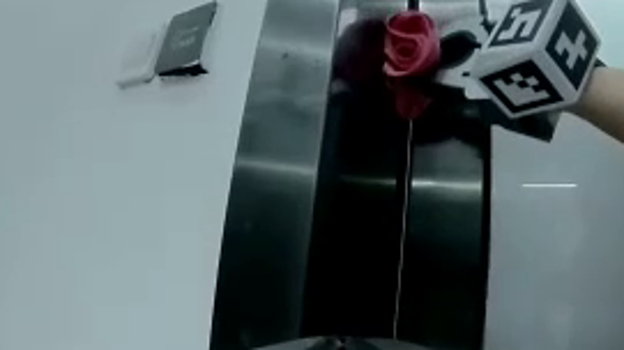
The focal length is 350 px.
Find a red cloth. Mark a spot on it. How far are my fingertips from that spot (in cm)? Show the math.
Where the fingertips would meet: at (369, 309), depth: about 11.0 cm
Red cloth: at (413, 47), depth: about 34.6 cm
Forward = object depth - fingertip depth = 34.6 - 11.0 = 23.6 cm
Right of the fingertips: about 6.2 cm
Down from the fingertips: about -15.8 cm
Distance = sqrt(forward^2 + right^2 + down^2) = sqrt(23.6^2 + 6.2^2 + (-15.8)^2) = 29.1 cm
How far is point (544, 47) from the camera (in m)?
0.217
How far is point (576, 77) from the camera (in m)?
0.232
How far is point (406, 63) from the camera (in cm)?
34.7
